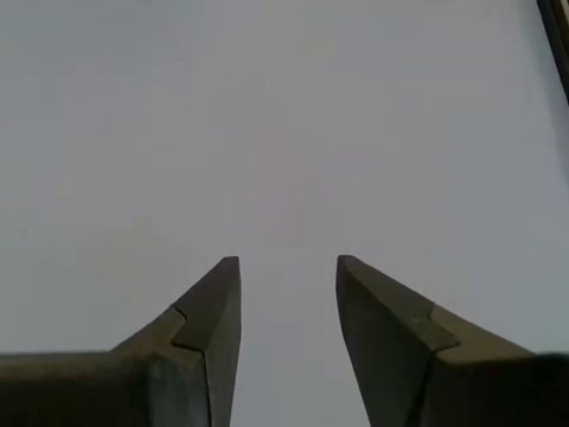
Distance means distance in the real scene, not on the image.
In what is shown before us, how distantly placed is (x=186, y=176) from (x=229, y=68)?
93 millimetres

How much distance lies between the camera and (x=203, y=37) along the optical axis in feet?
0.950

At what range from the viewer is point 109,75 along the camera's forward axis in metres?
0.261

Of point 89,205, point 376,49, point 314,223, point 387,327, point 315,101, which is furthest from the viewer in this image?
point 376,49

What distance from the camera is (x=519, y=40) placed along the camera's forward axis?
14.72 inches

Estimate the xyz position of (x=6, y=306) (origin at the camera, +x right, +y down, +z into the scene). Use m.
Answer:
(-0.160, 0.054, 0.207)

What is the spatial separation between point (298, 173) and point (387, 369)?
8.25 inches

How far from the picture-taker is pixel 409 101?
0.322m

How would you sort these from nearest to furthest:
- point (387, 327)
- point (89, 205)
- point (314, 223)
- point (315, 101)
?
point (387, 327) < point (89, 205) < point (314, 223) < point (315, 101)

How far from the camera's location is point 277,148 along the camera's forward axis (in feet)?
0.917

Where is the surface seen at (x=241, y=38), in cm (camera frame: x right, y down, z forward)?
(-3.4, -13.6, 29.8)

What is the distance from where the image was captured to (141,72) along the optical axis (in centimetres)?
26.8

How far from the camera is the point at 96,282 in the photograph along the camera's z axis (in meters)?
0.223

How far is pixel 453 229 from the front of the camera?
0.981 ft

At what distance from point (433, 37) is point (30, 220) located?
348 mm

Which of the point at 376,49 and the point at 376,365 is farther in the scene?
the point at 376,49

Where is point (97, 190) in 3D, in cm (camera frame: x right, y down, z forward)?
(-12.0, -1.5, 23.8)

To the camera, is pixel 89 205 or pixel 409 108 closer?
pixel 89 205

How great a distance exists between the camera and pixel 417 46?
34.1cm

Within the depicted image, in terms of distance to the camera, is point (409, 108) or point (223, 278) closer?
point (223, 278)

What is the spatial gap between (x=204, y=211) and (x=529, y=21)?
0.358 m

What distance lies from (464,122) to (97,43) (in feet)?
0.957

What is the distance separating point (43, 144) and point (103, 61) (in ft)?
0.244
